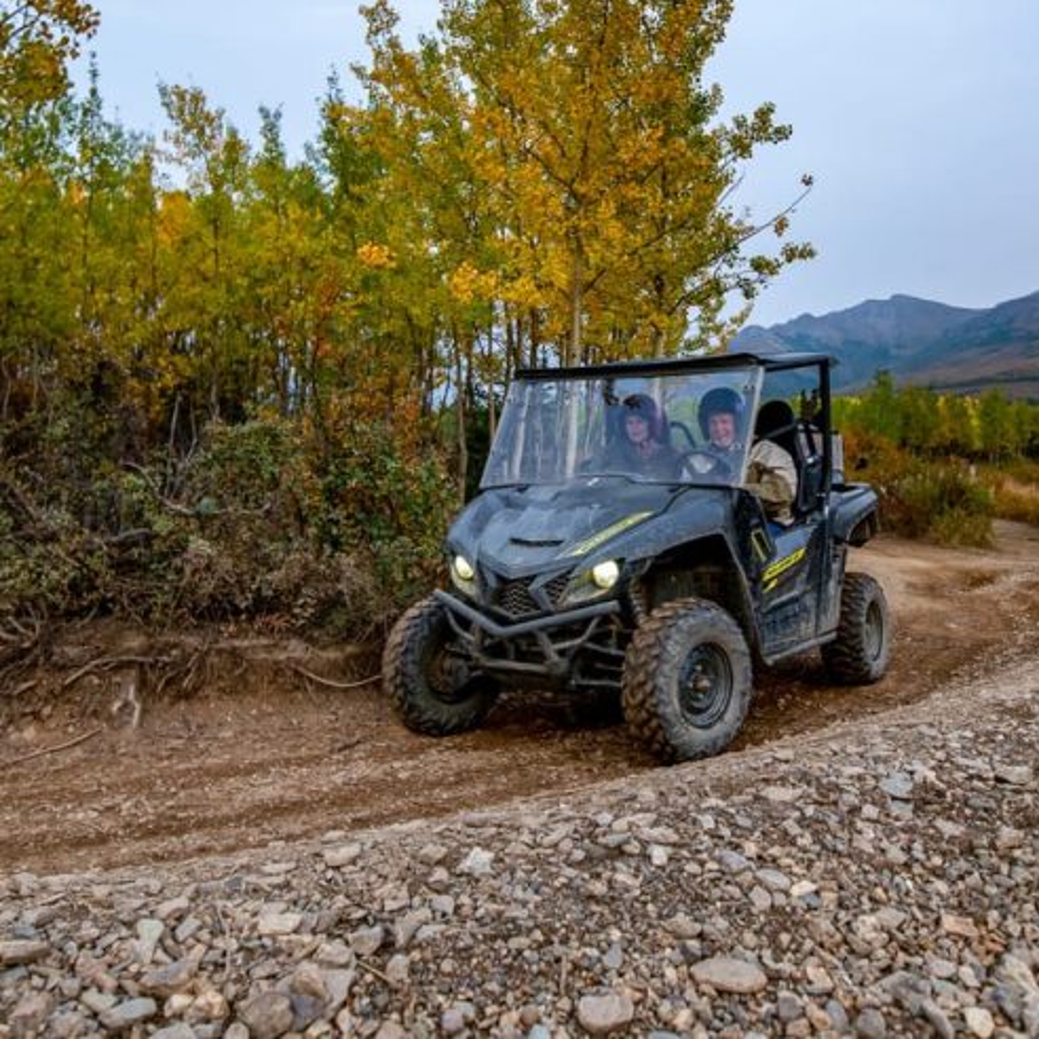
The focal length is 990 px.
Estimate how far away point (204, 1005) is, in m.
2.416
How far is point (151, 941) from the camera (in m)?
2.666
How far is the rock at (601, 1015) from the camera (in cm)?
247.3
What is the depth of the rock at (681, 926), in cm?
283.4
